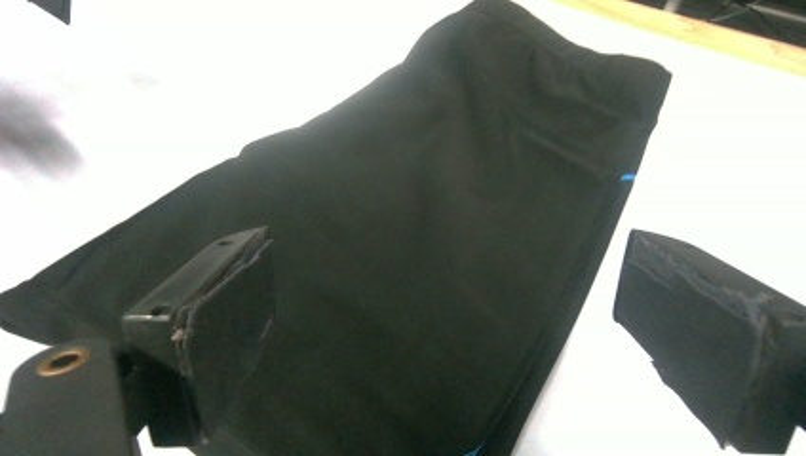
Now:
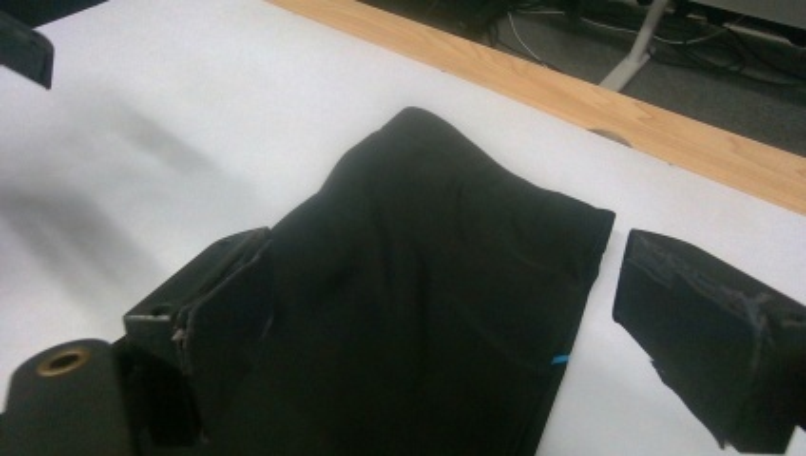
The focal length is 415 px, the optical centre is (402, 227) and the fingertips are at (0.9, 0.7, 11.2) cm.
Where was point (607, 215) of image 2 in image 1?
[665, 73]
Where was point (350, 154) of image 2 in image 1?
[430, 33]
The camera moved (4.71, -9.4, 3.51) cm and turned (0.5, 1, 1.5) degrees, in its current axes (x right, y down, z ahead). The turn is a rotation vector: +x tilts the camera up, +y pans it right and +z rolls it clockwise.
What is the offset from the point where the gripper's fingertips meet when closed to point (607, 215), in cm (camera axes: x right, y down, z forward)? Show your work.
In image 1: (665, 73)
Lens distortion: small
Corrected for the turn = (665, 73) rotated by (-0.5, -1, -1.5) degrees = (650, 72)
Shift in y = 72 - 215 = -143 px
Pixels from centre = 72 - 227 = -155 px
Depth = (focal length * move down - pixels from centre * move ahead) / shift = (415 * (-9.4) - (-155) * 3.51) / (-143) = (-3901 - (-544.05)) / (-143) = -3356.95 / (-143) = 23.5 cm
Right of the camera = (x - centre x) * depth / focal length = (607 - 402) * 23.5 / 415 = 11.6 cm
Down from the camera = (y - centre y) * depth / focal length = (215 - 227) * 23.5 / 415 = -0.7 cm
From the fingertips = (right, down, depth) - fingertips = (11.6, -0.7, 23.5) - (0.9, 0.7, 11.2) = (10.7, -1.4, 12.3) cm
Between the fingers? no
